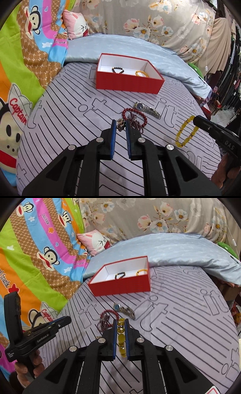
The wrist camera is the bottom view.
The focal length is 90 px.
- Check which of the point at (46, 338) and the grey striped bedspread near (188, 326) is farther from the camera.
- The grey striped bedspread near (188, 326)
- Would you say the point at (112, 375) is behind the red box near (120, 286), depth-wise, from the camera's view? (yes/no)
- No
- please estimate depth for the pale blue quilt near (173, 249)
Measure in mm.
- 464 millimetres
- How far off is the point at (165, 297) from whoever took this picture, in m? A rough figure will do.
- 0.26 metres
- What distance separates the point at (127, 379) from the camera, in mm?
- 136 millimetres
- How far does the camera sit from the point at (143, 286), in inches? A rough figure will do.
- 12 inches
